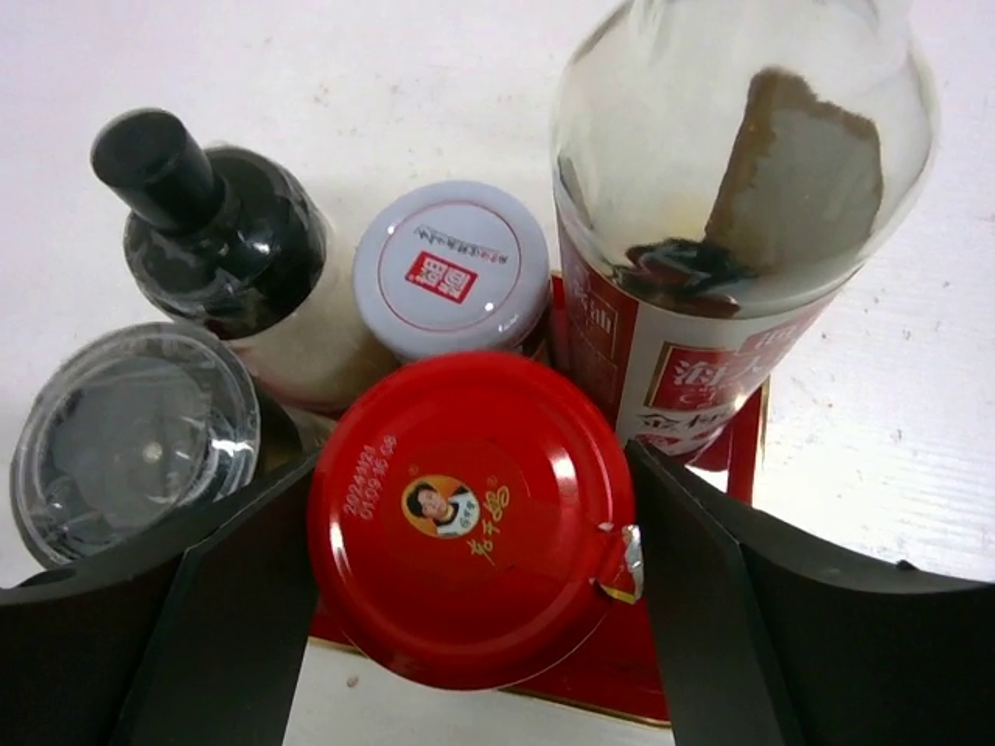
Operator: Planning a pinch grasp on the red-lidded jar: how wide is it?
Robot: 61 millimetres
